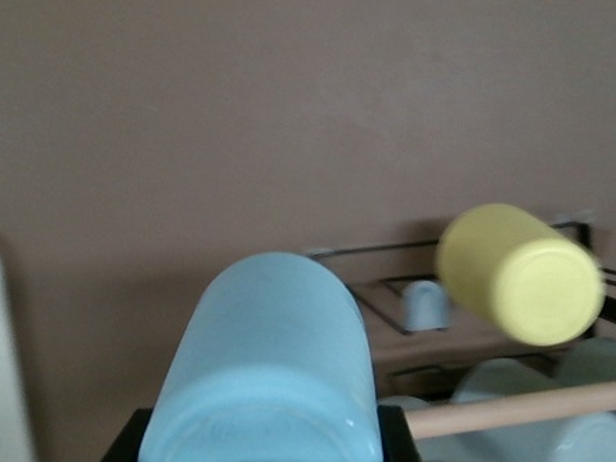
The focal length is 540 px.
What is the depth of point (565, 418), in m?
0.26
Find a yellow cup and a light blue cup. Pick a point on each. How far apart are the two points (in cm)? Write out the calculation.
Yellow cup: at (507, 266), depth ~ 27.6 cm
Light blue cup: at (260, 455), depth ~ 12.7 cm
Gap across the image ~ 12.0 cm
Depth gap = 27.6 - 12.7 = 14.9 cm
Total distance = sqrt(gap across the image**2 + depth gap**2) = sqrt(12.0**2 + 14.9**2) = 19.1 cm
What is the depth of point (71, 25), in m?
0.39
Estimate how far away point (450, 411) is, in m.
0.25
